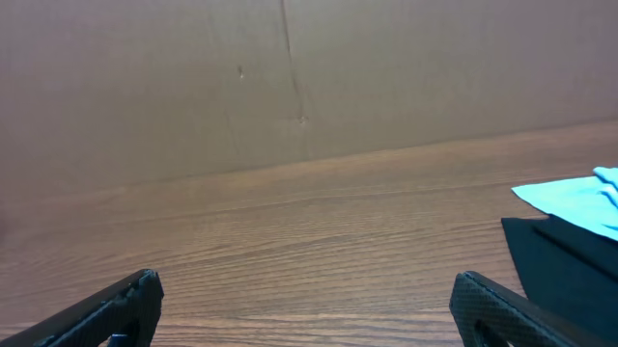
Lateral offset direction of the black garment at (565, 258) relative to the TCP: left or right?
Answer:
That's right.
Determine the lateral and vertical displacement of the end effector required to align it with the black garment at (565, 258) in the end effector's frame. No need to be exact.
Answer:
Shift 25 centimetres right and 13 centimetres down.
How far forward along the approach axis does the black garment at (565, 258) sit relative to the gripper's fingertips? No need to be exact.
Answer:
17 centimetres in the pointing direction.
